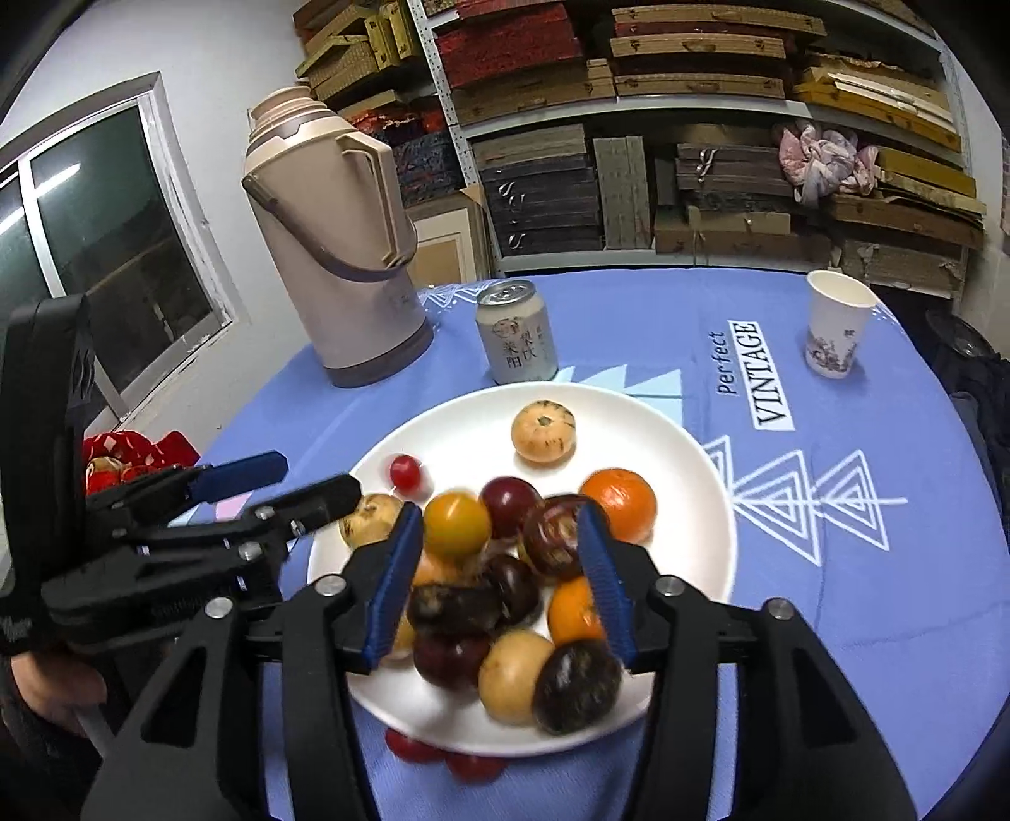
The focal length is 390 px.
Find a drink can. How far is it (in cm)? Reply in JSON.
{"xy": [513, 326], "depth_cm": 32.1}
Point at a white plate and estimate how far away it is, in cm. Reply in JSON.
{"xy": [461, 440], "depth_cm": 30.5}
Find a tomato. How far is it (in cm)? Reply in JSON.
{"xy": [394, 742], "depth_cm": 13.3}
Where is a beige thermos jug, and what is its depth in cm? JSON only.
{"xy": [320, 186], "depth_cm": 32.3}
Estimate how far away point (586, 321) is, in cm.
42.8
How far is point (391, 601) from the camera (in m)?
0.081
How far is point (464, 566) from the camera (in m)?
0.196
